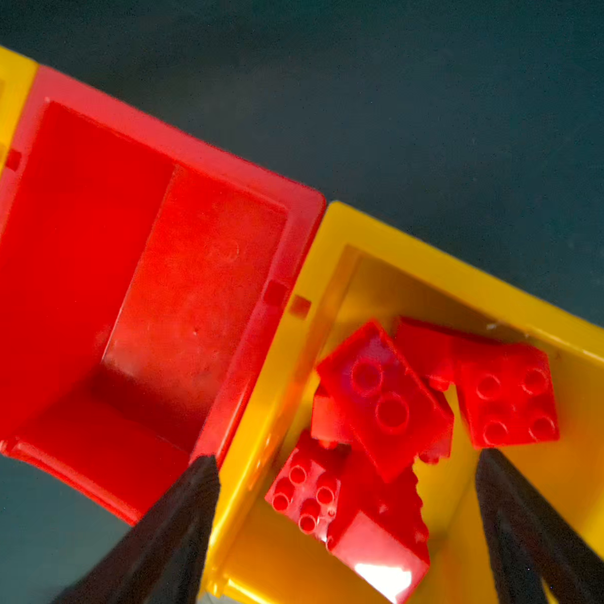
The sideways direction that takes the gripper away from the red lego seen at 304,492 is right.
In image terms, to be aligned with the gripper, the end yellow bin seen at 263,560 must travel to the right.
